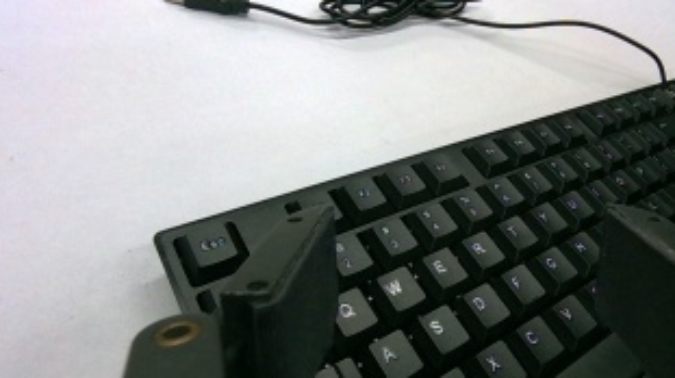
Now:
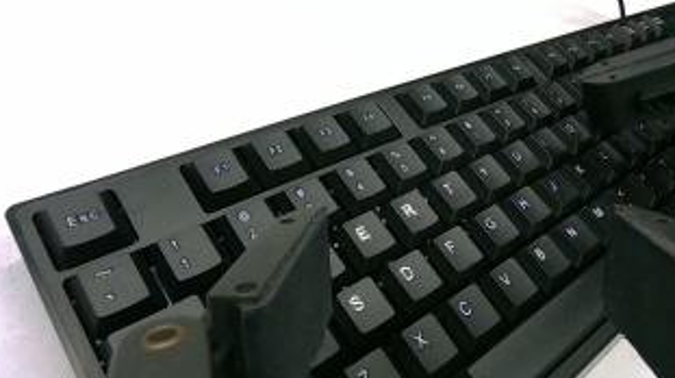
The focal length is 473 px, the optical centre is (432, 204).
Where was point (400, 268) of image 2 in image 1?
[473, 298]
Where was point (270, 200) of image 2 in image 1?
[360, 236]
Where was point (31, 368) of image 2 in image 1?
hidden
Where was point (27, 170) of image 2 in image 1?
[159, 206]
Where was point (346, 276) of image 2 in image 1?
[426, 304]
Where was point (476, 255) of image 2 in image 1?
[539, 290]
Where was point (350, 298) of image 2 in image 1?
[431, 322]
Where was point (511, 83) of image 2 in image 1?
[564, 140]
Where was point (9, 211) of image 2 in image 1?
[156, 236]
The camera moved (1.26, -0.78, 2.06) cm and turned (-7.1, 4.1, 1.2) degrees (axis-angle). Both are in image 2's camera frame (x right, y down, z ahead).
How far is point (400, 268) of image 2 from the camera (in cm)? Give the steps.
In image 1: (473, 298)
Lens distortion: small
Corrected for the turn = (473, 298) rotated by (7.1, -4.1, -1.2) degrees = (440, 237)
Shift in x = 440 - 400 = 40 px
Pixels from centre = 440 - 432 = 8 px
Depth = (focal length · move right - pixels from centre · move ahead) / shift = (473 · 1.26 - 8 · 2.06) / 40 = (595.98 - 16.48) / 40 = 579.5 / 40 = 14.5 cm
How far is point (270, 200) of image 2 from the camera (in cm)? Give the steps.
In image 1: (360, 236)
Lens distortion: small
Corrected for the turn = (360, 236) rotated by (7.1, -4.1, -1.2) degrees = (325, 179)
Shift in x = 325 - 270 = 55 px
Pixels from centre = 325 - 432 = -107 px
Depth = (focal length · move right - pixels from centre · move ahead) / shift = (473 · 1.26 - (-107) · 2.06) / 55 = (595.98 - (-220.42)) / 55 = 816.4 / 55 = 14.8 cm
